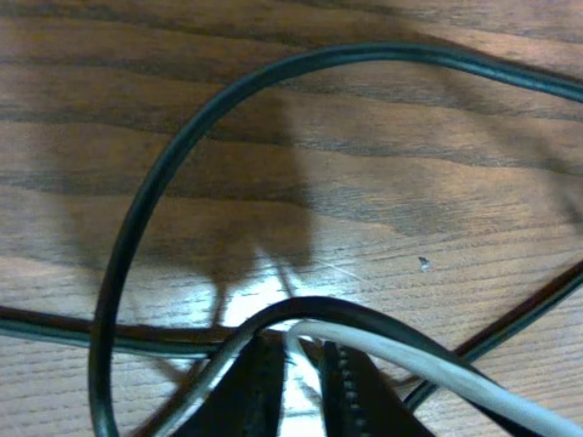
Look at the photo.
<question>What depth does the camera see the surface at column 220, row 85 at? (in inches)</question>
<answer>3.7</answer>
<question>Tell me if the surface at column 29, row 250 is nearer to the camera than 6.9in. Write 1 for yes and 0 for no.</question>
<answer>1</answer>
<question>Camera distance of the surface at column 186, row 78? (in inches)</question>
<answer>3.6</answer>
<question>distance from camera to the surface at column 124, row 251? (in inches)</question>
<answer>3.9</answer>
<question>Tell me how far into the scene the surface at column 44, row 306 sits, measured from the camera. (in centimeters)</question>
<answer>10.3</answer>
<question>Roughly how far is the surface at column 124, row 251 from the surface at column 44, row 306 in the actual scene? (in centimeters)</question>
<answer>2.7</answer>
